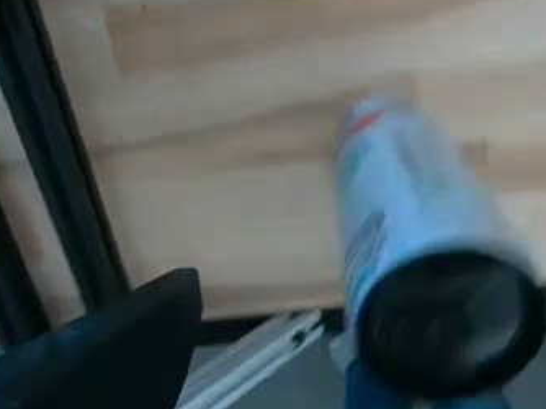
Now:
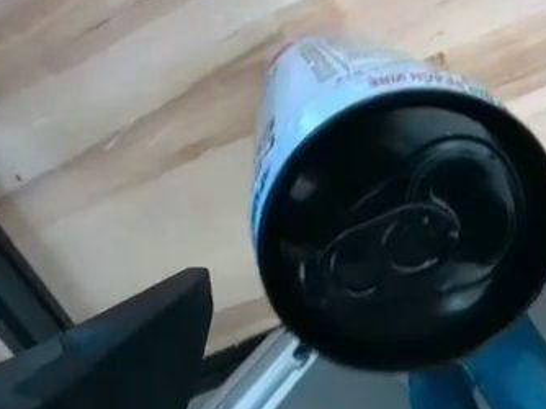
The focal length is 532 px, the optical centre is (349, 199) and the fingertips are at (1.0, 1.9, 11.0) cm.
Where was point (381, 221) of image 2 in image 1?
[432, 316]
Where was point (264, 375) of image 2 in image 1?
[265, 349]
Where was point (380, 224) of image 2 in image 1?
[431, 317]
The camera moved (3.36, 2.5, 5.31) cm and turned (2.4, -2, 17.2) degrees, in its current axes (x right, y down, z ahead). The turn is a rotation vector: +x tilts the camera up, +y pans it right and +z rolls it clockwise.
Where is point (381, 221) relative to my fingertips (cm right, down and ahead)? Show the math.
Same point in image 1: (432, 316)
Lens distortion: small
With the camera's turn undone = (432, 316) rotated by (-2.4, 2, -17.2) degrees = (487, 307)
Disparity in x = 487 - 381 = 106 px
Pixels from centre = 487 - 349 = 138 px
Depth = (focal length · move right - pixels from centre · move ahead) / disparity = (532 · 3.36 - 138 · 5.31) / 106 = (1787.52 - 732.78) / 106 = 1054.74 / 106 = 10.0 cm
Right of the camera = (x - centre x) · depth / focal length = (381 - 349) · 10.0 / 532 = 0.6 cm
Down from the camera = (y - centre y) · depth / focal length = (221 - 199) · 10.0 / 532 = 0.4 cm
From the fingertips = (right, down, depth) - fingertips = (0.6, 0.4, 10.0) - (1.0, 1.9, 11.0) = (-0.4, -1.5, -1.0) cm
Is that point where the fingertips would close? maybe
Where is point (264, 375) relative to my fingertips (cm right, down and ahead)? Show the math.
Same point in image 1: (265, 349)
Lens distortion: small
With the camera's turn undone = (265, 349) rotated by (-2.4, 2, -17.2) degrees = (334, 388)
Disparity in x = 334 - 264 = 70 px
Pixels from centre = 334 - 349 = -15 px
Depth = (focal length · move right - pixels from centre · move ahead) / disparity = (532 · 3.36 - (-15) · 5.31) / 70 = (1787.52 - (-79.65)) / 70 = 1867.17 / 70 = 26.7 cm
Right of the camera = (x - centre x) · depth / focal length = (264 - 349) · 26.7 / 532 = -4.3 cm
Down from the camera = (y - centre y) · depth / focal length = (375 - 199) · 26.7 / 532 = 8.8 cm
From the fingertips = (right, down, depth) - fingertips = (-4.3, 8.8, 26.7) - (1.0, 1.9, 11.0) = (-5.3, 6.9, 15.7) cm
Is that point where the fingertips would close? no
